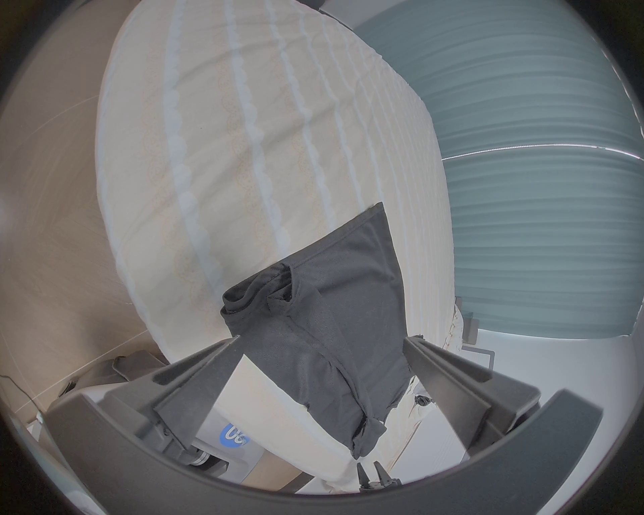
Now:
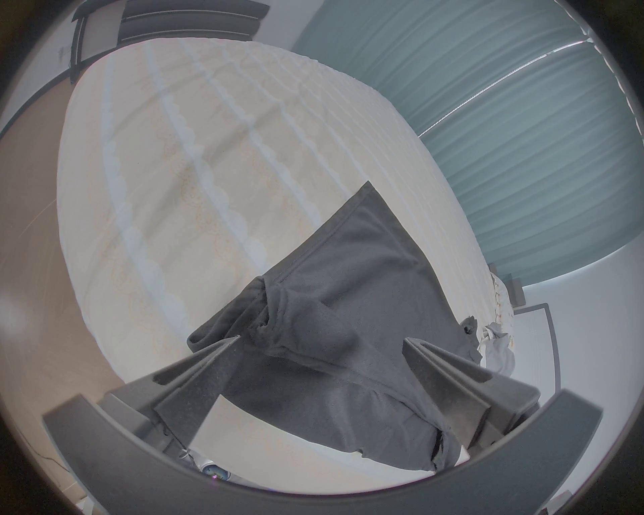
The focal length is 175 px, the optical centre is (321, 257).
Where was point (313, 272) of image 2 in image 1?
[317, 266]
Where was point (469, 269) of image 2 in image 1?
[435, 296]
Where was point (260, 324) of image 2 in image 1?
[279, 298]
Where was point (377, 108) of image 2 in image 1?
[416, 123]
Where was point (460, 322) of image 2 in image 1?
[410, 336]
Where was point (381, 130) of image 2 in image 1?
[411, 148]
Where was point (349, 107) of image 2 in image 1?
[392, 118]
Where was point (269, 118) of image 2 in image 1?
[322, 115]
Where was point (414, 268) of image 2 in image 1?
[389, 282]
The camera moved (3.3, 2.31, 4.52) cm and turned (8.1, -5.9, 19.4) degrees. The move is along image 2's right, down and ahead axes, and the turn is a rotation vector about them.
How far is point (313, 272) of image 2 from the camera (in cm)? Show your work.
Match in image 1: (317, 266)
Lens distortion: small
Corrected for the turn = (317, 266) rotated by (-8.1, 5.9, -19.4) degrees = (342, 289)
Shift in x = 342 - 313 = 29 px
Pixels from centre = 342 - 321 = 21 px
Depth = (focal length * move right - pixels from centre * move ahead) / shift = (175 * 3.3 - 21 * 4.52) / 29 = (577.5 - 94.92) / 29 = 482.58 / 29 = 16.6 cm
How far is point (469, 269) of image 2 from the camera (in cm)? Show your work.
Match in image 1: (435, 296)
Lens distortion: too large to triangulate
Depth ~ 55.9 cm
